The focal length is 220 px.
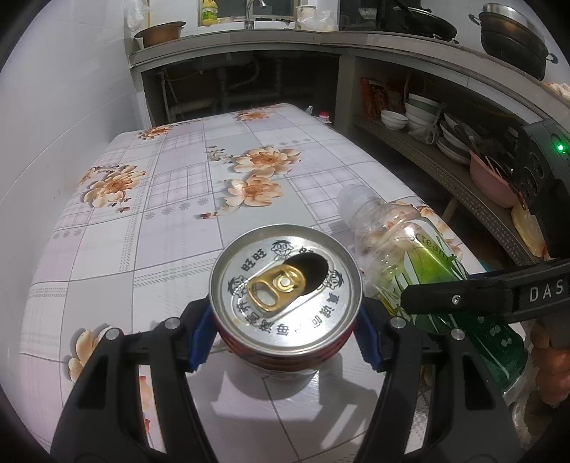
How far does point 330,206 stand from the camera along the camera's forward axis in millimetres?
252

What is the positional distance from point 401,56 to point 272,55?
78.0cm

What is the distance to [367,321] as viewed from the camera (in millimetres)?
79

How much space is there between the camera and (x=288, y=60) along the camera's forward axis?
3.512 feet

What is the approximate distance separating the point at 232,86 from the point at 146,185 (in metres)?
1.154

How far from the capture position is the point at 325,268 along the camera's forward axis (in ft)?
0.305

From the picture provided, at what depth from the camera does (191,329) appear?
0.074 meters

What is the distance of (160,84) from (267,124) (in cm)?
112.2

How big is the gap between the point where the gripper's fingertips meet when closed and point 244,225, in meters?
0.113

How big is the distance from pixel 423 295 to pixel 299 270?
3.01 inches

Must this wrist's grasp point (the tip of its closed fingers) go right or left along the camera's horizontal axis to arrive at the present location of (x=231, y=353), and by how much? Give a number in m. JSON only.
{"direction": "left", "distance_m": 0.040}

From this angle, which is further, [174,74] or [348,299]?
[174,74]

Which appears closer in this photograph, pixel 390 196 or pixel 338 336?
pixel 338 336

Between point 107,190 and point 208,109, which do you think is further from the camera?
point 208,109

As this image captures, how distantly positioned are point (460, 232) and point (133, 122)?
1.630 meters

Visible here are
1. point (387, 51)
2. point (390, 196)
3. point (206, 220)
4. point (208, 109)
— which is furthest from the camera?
point (208, 109)

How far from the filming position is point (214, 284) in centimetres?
9.0

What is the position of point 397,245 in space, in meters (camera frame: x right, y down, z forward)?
(0.075, 0.012, 0.133)

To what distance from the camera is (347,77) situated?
83.6 centimetres

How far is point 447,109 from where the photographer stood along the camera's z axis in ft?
2.075

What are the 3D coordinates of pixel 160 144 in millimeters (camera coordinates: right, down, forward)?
(-283, -186, 408)

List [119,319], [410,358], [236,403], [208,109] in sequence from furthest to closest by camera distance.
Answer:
[208,109] > [119,319] > [236,403] > [410,358]

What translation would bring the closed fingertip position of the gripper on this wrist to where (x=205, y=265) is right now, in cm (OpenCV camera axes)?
(-7.4, 0.1, 5.9)

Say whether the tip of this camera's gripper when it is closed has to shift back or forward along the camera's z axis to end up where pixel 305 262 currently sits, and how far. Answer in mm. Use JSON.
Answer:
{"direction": "back", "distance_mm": 36}

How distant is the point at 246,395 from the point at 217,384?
22 mm

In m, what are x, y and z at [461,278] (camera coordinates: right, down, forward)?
(0.117, 0.035, 0.108)

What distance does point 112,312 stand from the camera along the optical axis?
14.3 cm
